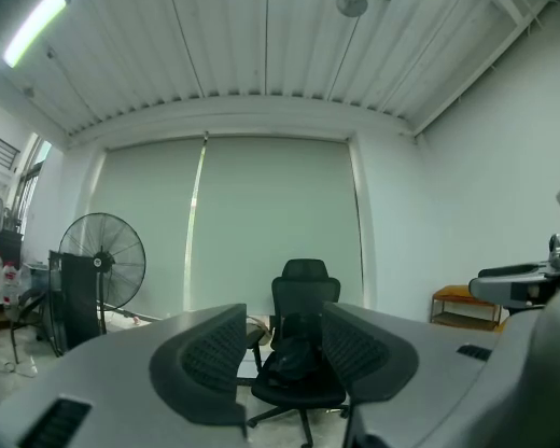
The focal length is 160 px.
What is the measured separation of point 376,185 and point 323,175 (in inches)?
24.63

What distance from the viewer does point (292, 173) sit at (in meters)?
1.84

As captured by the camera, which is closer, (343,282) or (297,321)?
(297,321)

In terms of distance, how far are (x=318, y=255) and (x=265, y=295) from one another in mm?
671

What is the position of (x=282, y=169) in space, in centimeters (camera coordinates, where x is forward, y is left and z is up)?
(184.5, -2.9, 63.6)

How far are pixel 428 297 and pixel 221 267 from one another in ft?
7.69

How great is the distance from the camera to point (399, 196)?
5.361 feet

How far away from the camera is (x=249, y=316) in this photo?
1470 millimetres

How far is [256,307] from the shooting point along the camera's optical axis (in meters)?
1.50

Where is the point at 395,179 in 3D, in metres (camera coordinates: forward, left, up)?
(1.684, -1.402, 0.549)

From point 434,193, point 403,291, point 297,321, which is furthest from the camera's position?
point 434,193

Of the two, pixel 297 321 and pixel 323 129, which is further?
pixel 323 129

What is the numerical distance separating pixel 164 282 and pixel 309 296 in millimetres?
1485

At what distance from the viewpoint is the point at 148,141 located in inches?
71.67

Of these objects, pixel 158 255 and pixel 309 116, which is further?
pixel 309 116

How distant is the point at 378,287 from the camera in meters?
1.39

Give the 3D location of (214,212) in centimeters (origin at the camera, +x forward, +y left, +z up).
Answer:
(168.4, 69.7, 12.1)

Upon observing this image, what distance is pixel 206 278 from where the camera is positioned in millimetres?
1529

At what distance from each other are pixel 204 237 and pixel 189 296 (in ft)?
2.08

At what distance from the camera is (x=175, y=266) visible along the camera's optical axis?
1528 mm

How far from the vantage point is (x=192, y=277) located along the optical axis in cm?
152.0

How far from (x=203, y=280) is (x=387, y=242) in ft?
6.32

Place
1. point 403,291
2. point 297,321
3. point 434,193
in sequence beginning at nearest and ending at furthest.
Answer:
point 297,321 < point 403,291 < point 434,193
